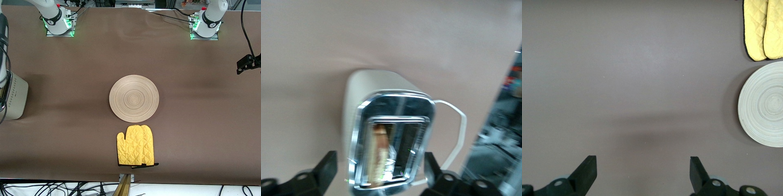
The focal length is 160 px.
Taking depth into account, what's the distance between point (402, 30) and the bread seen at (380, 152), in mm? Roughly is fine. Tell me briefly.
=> Straight-line distance, point (402, 30) to the bread seen at (380, 152): 298 mm.
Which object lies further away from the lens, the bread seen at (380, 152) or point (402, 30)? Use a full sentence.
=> Checking the bread seen at (380, 152) against point (402, 30), the farther from the camera turns out to be point (402, 30).
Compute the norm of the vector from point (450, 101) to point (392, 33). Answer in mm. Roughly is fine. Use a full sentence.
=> The real-world distance between point (450, 101) and point (392, 33) is approximately 304 mm.
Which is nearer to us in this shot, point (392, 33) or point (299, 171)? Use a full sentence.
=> The nearer to the camera, of point (392, 33) and point (299, 171), is point (392, 33).
